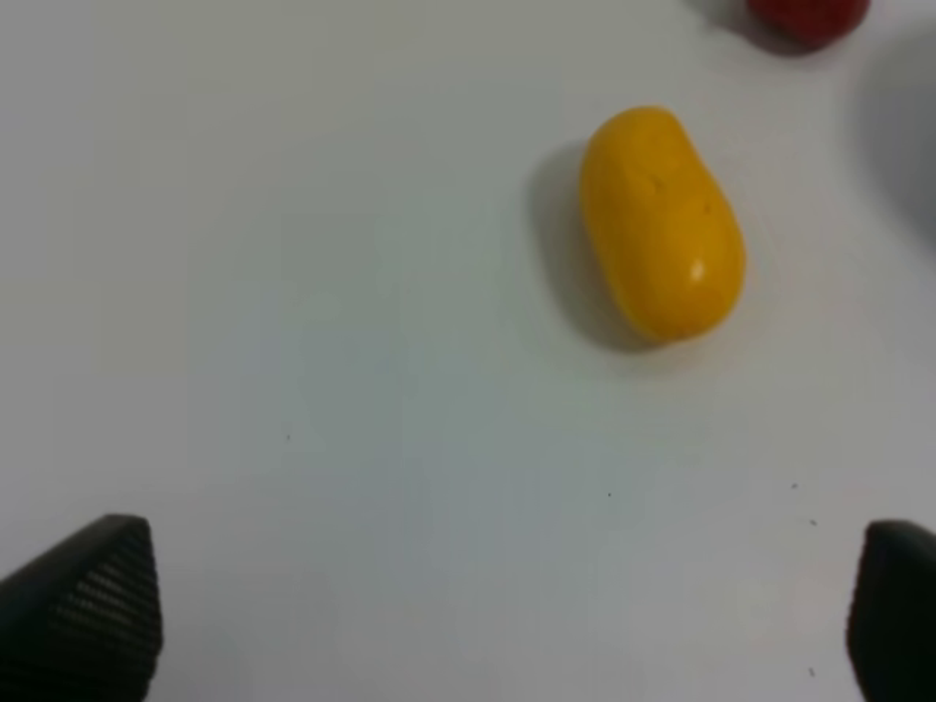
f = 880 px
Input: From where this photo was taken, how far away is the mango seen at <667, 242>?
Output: 0.357 meters
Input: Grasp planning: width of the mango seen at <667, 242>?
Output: 0.057 meters
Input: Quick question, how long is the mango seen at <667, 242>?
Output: 0.102 meters
